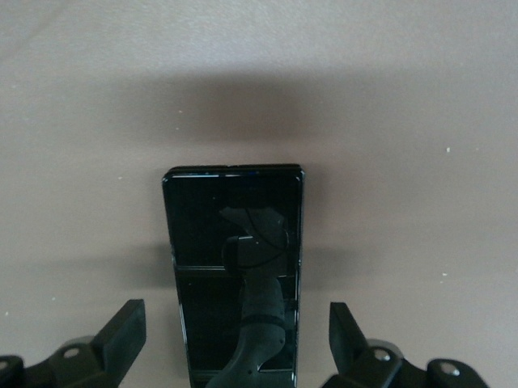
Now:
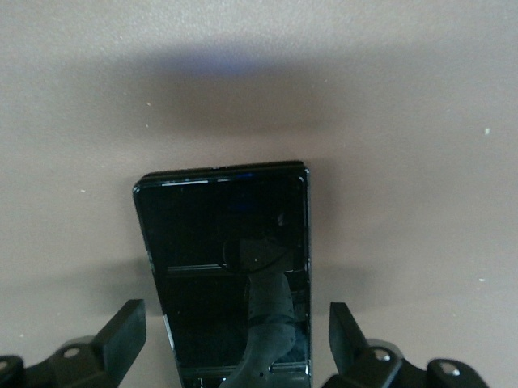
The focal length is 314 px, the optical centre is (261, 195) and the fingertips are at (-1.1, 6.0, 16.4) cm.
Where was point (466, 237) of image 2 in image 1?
[432, 236]
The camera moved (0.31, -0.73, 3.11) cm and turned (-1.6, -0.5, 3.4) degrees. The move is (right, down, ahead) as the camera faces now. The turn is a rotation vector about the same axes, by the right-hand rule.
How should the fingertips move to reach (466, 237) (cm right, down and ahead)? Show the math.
In image 1: (432, 236)
Lens distortion: small
Without the rotation = (432, 236) rotated by (1.6, 0.5, -3.4) degrees = (437, 217)
Disparity in x = 437 - 466 = -29 px
Pixels from centre = 437 - 261 = 176 px
Depth = (focal length · move right - pixels from centre · move ahead) / disparity = (314 · 0.31 - 176 · 3.11) / (-29) = (97.34 - 547.36) / (-29) = -450.02 / (-29) = 15.5 cm
Right of the camera ≈ 10.3 cm
Down from the camera ≈ 2.1 cm
Offset = (right, down, depth) - fingertips = (10.3, 2.1, 15.5) - (-1.1, 6.0, 16.4) = (11.4, -3.9, -0.9) cm
Between the fingers? no
